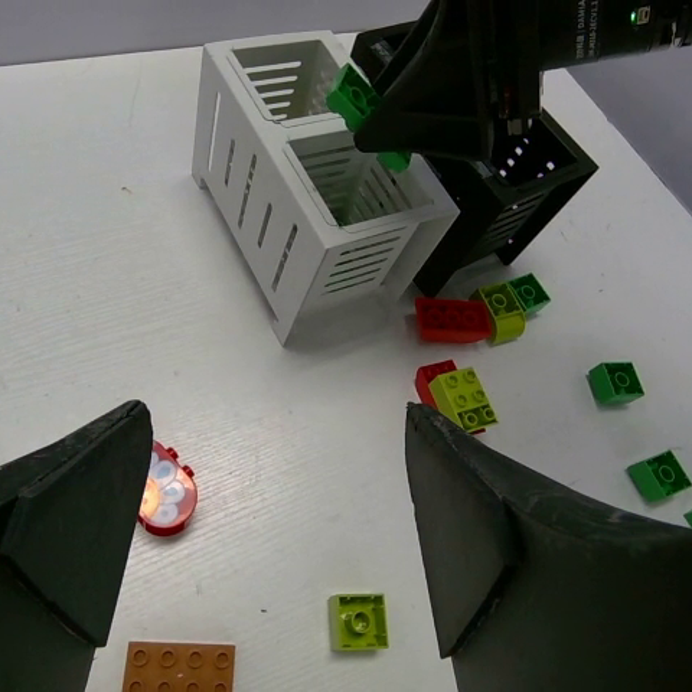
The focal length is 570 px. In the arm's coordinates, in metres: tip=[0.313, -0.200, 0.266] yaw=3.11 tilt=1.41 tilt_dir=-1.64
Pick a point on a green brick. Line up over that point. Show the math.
Green brick: pixel (356, 613)
Spot straight below the gripper: (197, 568)
Offset right in the image ≈ 0.102 m
Offset up in the image ≈ -0.025 m
Image right, in the arm's axes = (cos(yaw), sin(yaw)) = (cos(3.11), sin(3.11)) = (-1.000, 0.032)
Image up, in the arm's axes = (-sin(yaw), cos(yaw)) = (-0.032, -1.000)
Move = offset right × image right + offset up × image up = 0.102 × (-1.000, 0.032) + (-0.025) × (-0.032, -1.000) = (-0.101, 0.028) m
Target = tip + move = (0.313, -0.200) + (-0.101, 0.028) = (0.212, -0.172) m
Distance to move = √((-0.101)² + 0.028²) = 0.105 m
Already lined up (within 0.02 m)? 0.105 ≥ 0.02, so no
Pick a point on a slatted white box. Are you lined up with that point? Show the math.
Slatted white box: pixel (330, 229)
Spot straight below the gripper: (197, 568)
Offset right in the image ≈ 0.052 m
Offset up in the image ≈ 0.177 m
Image right, in the arm's axes = (cos(yaw), sin(yaw)) = (cos(3.11), sin(3.11)) = (-1.000, 0.032)
Image up, in the arm's axes = (-sin(yaw), cos(yaw)) = (-0.032, -1.000)
Move = offset right × image right + offset up × image up = 0.052 × (-1.000, 0.032) + 0.177 × (-0.032, -1.000) = (-0.058, -0.175) m
Target = tip + move = (0.313, -0.200) + (-0.058, -0.175) = (0.255, -0.375) m
Distance to move = √((-0.058)² + (-0.175)²) = 0.184 m
Lined up (within 0.02 m)? 0.184 ≥ 0.02, so no
